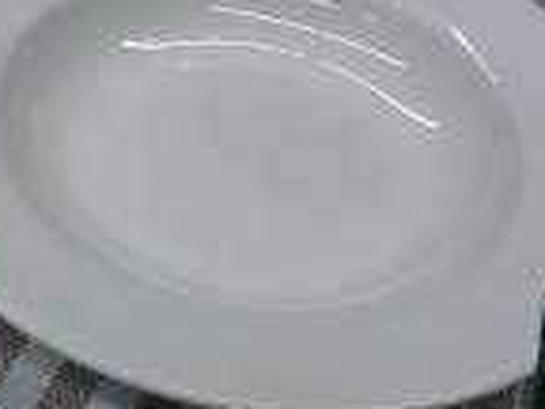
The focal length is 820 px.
[request] Of point (x=54, y=236) and point (x=391, y=183), is the latter farther from the camera? Yes or no?
[reply] yes
[request] How far does the camera sit from point (x=104, y=361)? Round it.
[reply] around 0.17 meters
[request] At what distance from the camera does point (x=5, y=179) appear? Round it.
[reply] around 0.21 meters
[request] What depth does the camera see point (x=395, y=142) at? Round it.
[reply] around 0.27 meters
[request] Along the viewing direction, how far away is point (x=35, y=142)? Round it.
[reply] around 0.23 meters
[request] Distance of point (x=319, y=225) from the lens? Round it.
[reply] around 0.24 meters
